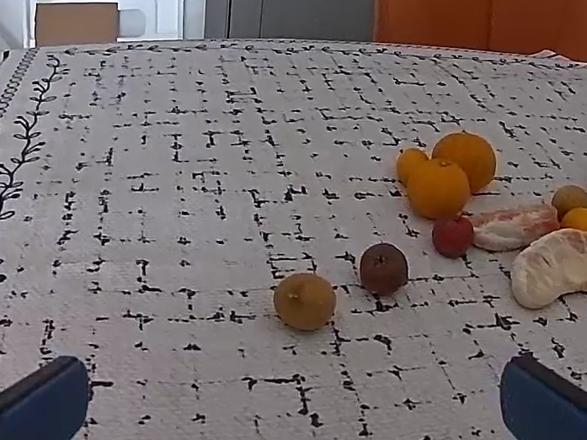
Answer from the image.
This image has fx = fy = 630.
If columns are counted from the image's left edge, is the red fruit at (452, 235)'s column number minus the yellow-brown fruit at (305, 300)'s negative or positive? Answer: positive
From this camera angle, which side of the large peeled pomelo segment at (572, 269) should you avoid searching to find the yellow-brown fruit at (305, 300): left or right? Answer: right
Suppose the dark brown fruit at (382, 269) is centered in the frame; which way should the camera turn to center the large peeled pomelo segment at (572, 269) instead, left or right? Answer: right
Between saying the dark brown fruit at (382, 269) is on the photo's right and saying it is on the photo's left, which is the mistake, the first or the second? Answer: the second
